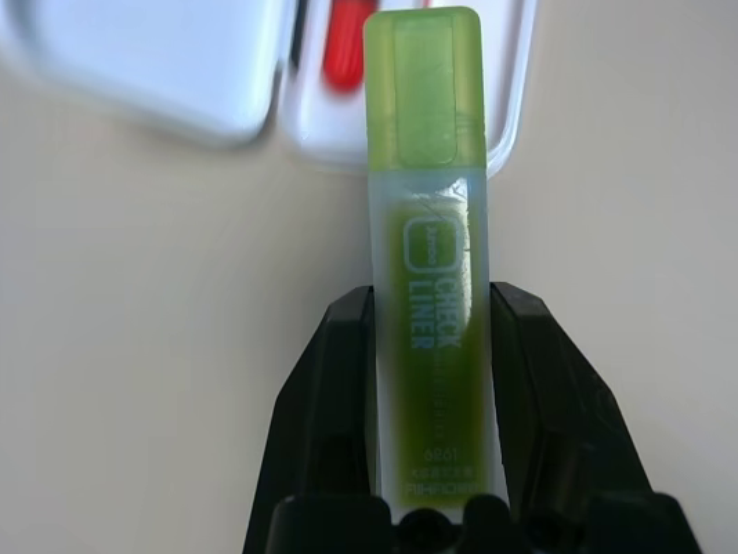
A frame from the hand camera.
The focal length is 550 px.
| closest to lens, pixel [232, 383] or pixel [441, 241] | Pixel [441, 241]. |
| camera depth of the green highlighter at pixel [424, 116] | 11.3 cm. |
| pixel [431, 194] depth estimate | 11.2 cm. |
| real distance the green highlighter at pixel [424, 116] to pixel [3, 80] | 21.4 cm. |
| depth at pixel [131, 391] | 21.8 cm. |
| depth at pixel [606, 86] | 19.2 cm. |
